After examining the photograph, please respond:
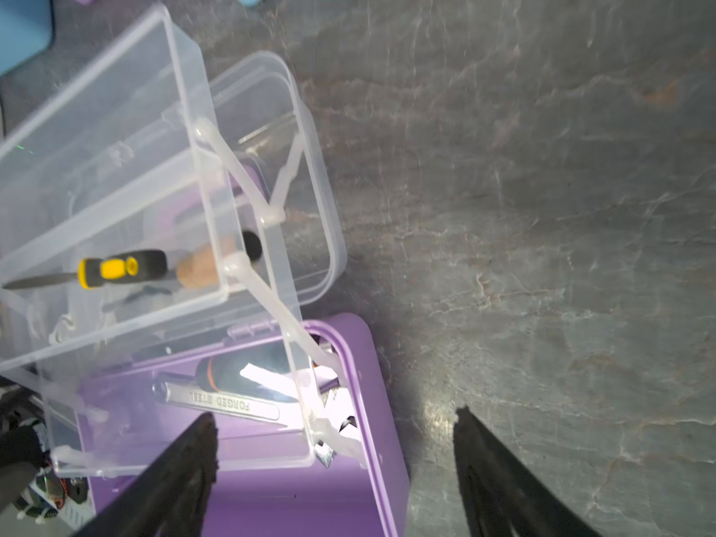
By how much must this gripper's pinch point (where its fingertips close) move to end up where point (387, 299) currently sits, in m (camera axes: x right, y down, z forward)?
(0.030, -0.027, 0.140)

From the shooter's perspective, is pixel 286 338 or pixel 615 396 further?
pixel 615 396

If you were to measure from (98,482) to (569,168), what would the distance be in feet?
1.468

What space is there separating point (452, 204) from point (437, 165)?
29 mm

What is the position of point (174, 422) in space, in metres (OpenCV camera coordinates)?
(-0.193, 0.151, 0.303)

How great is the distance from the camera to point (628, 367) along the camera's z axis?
0.199 meters

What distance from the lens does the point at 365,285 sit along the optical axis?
240 mm

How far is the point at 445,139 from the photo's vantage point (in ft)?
0.723

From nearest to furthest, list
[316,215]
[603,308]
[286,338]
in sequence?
[286,338]
[603,308]
[316,215]

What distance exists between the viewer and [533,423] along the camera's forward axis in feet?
0.703

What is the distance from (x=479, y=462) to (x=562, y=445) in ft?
0.558

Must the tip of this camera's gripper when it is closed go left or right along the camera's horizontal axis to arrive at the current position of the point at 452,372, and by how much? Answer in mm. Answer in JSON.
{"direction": "right", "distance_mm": 75}

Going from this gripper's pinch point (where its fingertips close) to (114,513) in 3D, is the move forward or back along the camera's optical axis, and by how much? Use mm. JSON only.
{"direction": "back", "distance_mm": 38}

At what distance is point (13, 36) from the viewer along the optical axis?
303 millimetres

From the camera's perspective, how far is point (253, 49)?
258 mm

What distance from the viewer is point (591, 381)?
0.205 metres

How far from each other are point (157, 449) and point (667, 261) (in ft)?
1.440

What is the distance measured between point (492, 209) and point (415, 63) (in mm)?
114

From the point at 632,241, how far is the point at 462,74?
0.478ft

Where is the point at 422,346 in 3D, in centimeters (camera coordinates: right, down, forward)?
(4.7, 5.4, 23.1)

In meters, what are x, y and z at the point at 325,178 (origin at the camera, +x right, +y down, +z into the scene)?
(-0.028, -0.069, 0.246)

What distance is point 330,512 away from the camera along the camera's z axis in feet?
0.836

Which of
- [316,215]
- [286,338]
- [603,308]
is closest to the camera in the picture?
[286,338]

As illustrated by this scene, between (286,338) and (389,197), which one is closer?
(286,338)

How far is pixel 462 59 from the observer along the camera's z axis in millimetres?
215

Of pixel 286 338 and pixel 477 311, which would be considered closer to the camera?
pixel 286 338

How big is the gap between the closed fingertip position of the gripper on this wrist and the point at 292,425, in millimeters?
193
